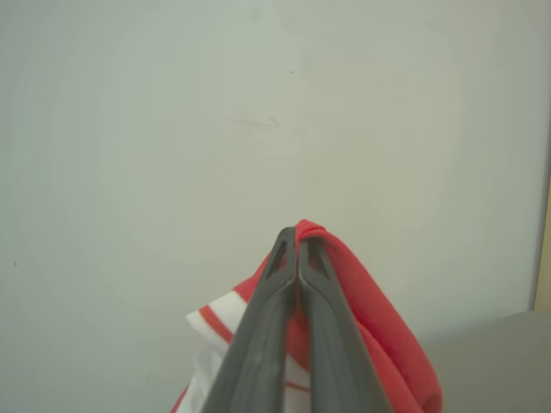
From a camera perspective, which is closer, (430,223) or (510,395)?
(510,395)

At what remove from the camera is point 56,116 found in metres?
0.472

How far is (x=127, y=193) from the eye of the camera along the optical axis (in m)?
0.505

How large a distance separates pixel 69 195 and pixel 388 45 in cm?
66.5

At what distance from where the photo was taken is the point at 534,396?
363 millimetres

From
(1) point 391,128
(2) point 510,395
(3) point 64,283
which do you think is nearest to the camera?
(2) point 510,395

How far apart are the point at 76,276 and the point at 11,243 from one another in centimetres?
10.7

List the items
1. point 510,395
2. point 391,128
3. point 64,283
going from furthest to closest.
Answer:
point 391,128, point 64,283, point 510,395

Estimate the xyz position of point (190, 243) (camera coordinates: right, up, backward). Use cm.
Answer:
(-15.8, -7.0, -53.8)

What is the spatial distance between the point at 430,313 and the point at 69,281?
80.7cm

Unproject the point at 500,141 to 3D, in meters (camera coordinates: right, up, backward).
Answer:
(0.606, 0.180, -0.684)

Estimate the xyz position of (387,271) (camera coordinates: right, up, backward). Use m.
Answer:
(0.273, -0.159, -0.641)

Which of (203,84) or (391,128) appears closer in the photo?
(203,84)

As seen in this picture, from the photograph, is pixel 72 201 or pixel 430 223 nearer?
pixel 72 201

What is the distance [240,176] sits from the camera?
21.53 inches

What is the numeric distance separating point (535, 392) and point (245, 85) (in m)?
0.738

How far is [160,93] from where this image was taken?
1.647ft

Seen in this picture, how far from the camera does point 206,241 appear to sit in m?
0.544

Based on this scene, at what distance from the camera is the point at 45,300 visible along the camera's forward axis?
19.20 inches

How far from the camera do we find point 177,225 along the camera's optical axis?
0.529m

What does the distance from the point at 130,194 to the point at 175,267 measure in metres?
0.149

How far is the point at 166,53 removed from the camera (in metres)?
0.496

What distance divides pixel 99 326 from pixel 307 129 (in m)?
0.535
